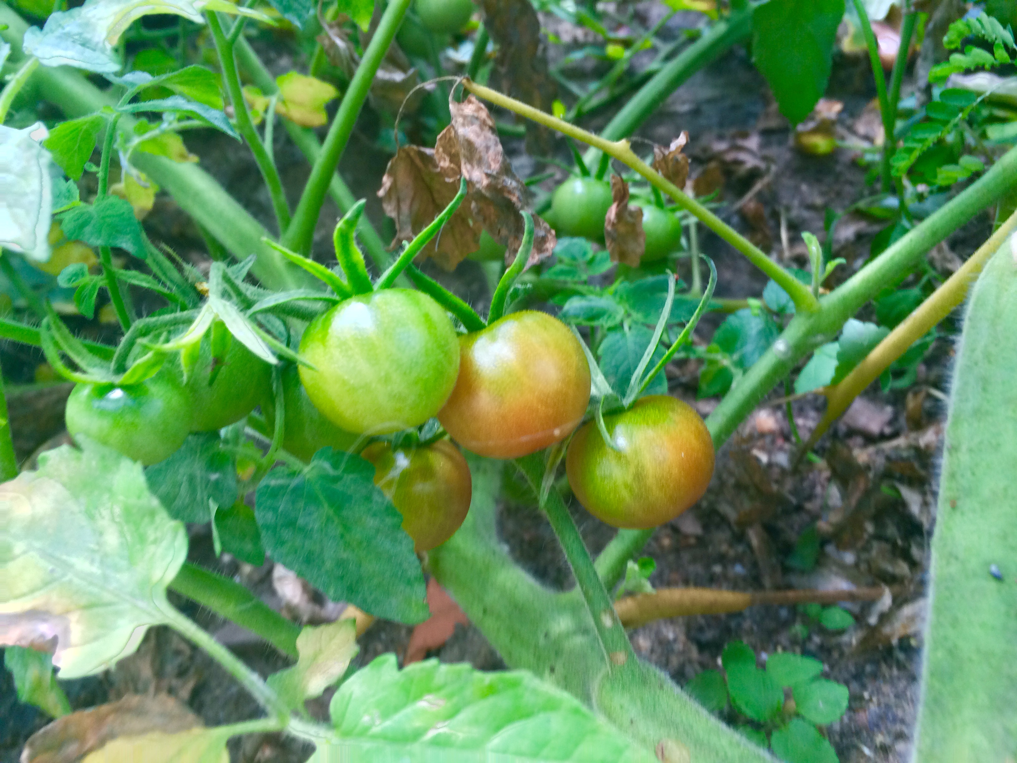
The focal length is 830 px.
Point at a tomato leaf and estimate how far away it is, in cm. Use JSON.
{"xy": [343, 535], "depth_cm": 16.0}
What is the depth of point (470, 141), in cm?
18.9
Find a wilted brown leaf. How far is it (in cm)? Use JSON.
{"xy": [489, 179], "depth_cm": 18.8}
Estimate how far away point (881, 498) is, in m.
0.276
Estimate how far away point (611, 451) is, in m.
0.176
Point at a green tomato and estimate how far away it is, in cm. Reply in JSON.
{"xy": [381, 360], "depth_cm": 14.2}
